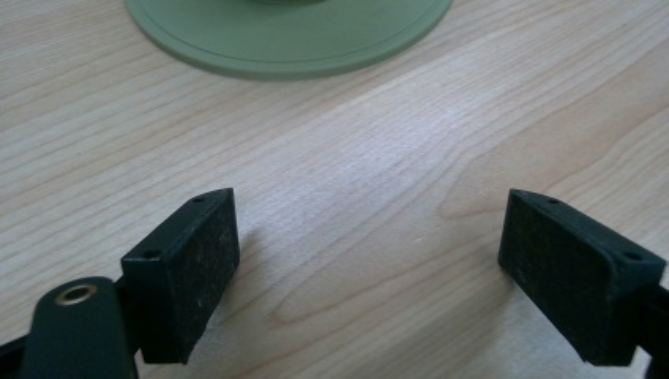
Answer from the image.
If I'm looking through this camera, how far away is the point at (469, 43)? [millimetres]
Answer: It's about 142 millimetres away.
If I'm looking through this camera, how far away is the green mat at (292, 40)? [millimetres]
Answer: It's about 136 millimetres away.
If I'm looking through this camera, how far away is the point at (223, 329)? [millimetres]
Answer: It's about 93 millimetres away.
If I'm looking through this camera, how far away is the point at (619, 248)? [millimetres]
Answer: It's about 61 millimetres away.
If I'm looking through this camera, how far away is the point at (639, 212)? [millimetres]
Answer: It's about 109 millimetres away.
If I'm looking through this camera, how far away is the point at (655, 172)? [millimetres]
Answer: It's about 115 millimetres away.
